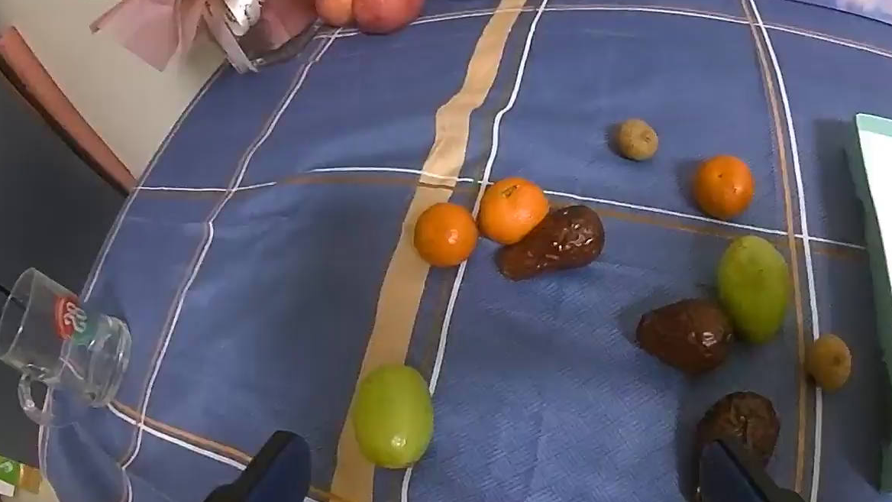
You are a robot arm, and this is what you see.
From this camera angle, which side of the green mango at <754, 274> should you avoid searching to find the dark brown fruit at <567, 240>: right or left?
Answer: right
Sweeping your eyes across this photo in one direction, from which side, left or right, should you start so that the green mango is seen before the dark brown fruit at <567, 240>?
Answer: right
